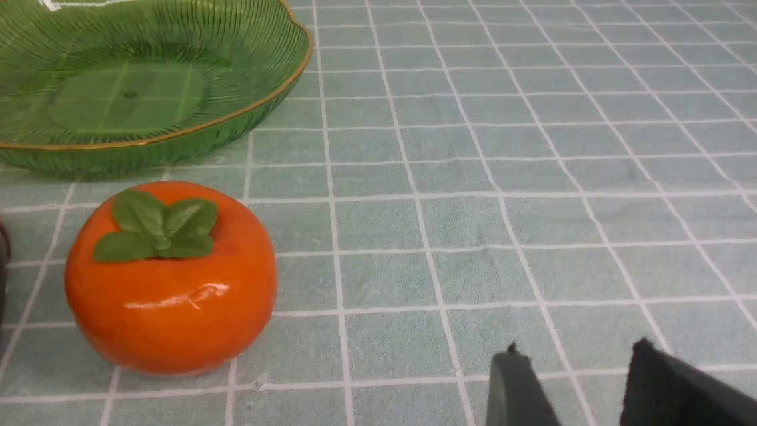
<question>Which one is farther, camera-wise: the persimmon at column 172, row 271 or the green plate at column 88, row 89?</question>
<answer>green plate</answer>
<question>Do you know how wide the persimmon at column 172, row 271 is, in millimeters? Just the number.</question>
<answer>79</answer>
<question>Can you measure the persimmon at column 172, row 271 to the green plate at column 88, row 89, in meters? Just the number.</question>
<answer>0.270</answer>
